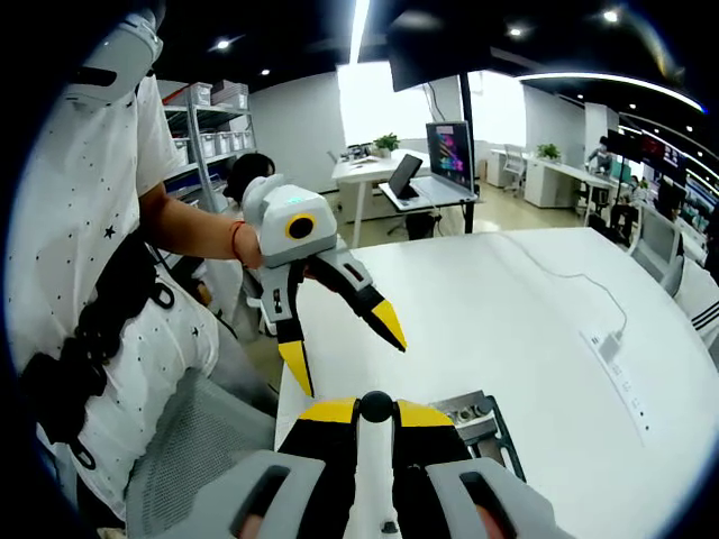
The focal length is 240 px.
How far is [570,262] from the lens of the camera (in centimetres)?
50.4

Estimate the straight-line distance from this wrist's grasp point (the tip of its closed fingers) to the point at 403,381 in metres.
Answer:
0.227

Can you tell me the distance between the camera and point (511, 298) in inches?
17.16

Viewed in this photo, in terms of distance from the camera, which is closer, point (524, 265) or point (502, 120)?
point (524, 265)

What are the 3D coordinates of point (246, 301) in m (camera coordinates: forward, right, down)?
(0.851, -0.480, 0.066)

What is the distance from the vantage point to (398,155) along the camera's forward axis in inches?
100.24

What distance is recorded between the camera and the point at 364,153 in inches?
109.34

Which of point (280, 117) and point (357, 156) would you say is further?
point (280, 117)

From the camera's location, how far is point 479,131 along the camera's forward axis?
3236mm

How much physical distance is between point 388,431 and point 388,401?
20.2 cm

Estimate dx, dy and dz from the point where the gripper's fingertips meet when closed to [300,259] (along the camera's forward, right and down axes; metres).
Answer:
(0.109, -0.073, -0.087)

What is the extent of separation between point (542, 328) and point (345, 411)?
0.430 meters

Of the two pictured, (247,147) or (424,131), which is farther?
(424,131)

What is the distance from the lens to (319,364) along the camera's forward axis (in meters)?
0.375

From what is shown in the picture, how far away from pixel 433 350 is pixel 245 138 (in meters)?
2.861

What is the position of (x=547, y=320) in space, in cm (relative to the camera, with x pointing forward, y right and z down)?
(37.0, 35.1, 7.1)

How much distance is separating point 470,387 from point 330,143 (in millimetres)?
4220

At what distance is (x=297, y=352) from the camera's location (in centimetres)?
17.7

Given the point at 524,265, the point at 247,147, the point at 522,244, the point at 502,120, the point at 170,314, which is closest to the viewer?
the point at 170,314

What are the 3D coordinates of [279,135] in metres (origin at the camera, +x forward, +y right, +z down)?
(3.353, -1.562, -2.603)

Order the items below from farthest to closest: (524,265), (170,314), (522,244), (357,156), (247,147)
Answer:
(357,156), (247,147), (522,244), (524,265), (170,314)

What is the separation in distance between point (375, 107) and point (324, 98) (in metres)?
0.894

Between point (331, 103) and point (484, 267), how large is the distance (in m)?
4.071

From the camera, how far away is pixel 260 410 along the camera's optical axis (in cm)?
33.8

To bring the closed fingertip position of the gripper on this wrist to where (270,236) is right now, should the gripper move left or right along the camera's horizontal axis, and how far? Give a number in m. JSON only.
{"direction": "left", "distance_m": 0.090}

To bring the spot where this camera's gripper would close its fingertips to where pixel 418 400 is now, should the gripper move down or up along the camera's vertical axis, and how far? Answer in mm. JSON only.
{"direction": "down", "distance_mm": 100}

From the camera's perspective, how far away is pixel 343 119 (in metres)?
3.333
